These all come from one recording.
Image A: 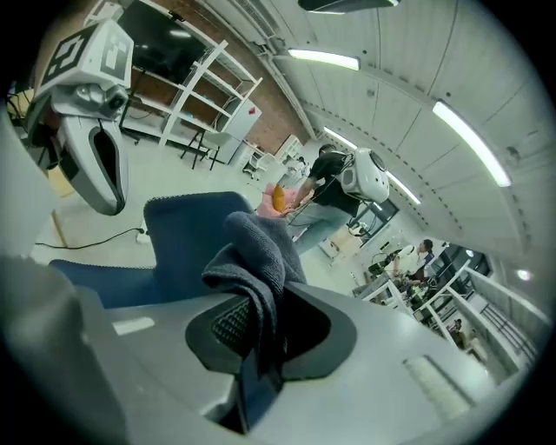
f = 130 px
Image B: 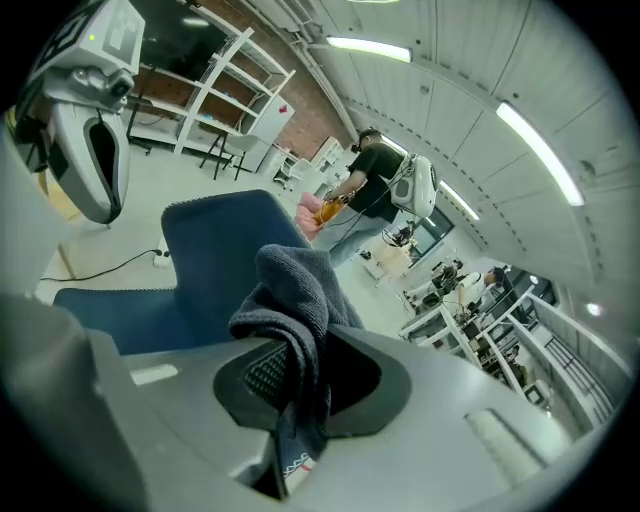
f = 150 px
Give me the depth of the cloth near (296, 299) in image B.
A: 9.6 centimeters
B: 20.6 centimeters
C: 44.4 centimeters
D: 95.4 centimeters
A: 9.6 centimeters
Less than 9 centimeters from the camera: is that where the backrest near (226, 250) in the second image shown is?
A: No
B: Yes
A: No
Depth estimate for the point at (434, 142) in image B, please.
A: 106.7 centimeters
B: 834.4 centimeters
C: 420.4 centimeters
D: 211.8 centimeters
D: 211.8 centimeters
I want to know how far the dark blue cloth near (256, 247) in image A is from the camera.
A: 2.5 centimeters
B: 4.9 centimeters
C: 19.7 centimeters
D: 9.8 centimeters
D: 9.8 centimeters
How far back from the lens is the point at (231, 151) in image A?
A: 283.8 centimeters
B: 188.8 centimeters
A: 283.8 centimeters
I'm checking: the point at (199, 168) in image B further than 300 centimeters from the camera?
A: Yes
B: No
B: No
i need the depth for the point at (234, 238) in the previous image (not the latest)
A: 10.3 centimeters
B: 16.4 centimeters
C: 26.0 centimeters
A: 10.3 centimeters
